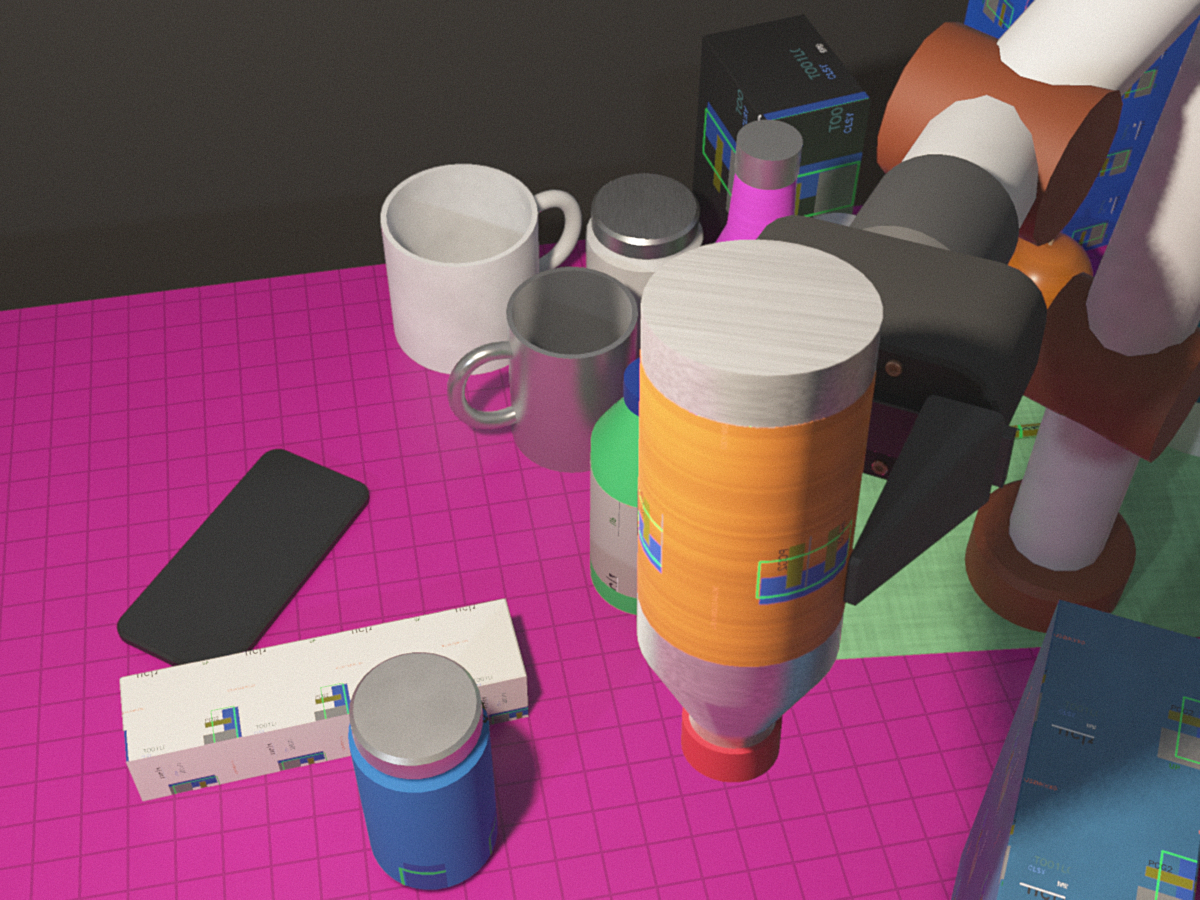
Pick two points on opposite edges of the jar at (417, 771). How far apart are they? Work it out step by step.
Actual size ≈ 5.7 cm
Edge pixels: (356, 779), (491, 762)
Apparent size = √((491 - 356)² + (779 - 762)²) = 136 px
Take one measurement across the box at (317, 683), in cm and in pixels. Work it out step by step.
Actual size ≈ 5.9 cm
Edge pixels: (308, 639), (334, 758)
Apparent size = √((334 - 308)² + (758 - 639)²) = 122 px
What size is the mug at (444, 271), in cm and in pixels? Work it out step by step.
Actual size ≈ 11.7 cm
Edge pixels: (397, 338), (513, 177)
Apparent size = √((513 - 397)² + (338 - 177)²) = 198 px
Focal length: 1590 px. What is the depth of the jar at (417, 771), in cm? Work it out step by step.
Depth = focal length · actual size / apparent size = 1590 · 5.7 / 136 = 66.6 cm
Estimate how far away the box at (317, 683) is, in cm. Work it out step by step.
Depth = focal length · actual size / apparent size = 1590 · 5.9 / 122 = 76.9 cm
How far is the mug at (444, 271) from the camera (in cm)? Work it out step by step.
Depth = focal length · actual size / apparent size = 1590 · 11.7 / 198 = 94.0 cm
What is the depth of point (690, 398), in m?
0.37
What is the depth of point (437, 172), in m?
0.94
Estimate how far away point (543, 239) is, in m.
1.42
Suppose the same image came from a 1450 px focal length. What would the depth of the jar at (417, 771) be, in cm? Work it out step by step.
Depth = focal length · actual size / apparent size = 1450 · 5.7 / 136 = 60.8 cm
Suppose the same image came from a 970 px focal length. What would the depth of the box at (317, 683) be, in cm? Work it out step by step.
Depth = focal length · actual size / apparent size = 970 · 5.9 / 122 = 46.9 cm
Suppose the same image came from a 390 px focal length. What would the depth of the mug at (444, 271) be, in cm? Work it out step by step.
Depth = focal length · actual size / apparent size = 390 · 11.7 / 198 = 23.0 cm
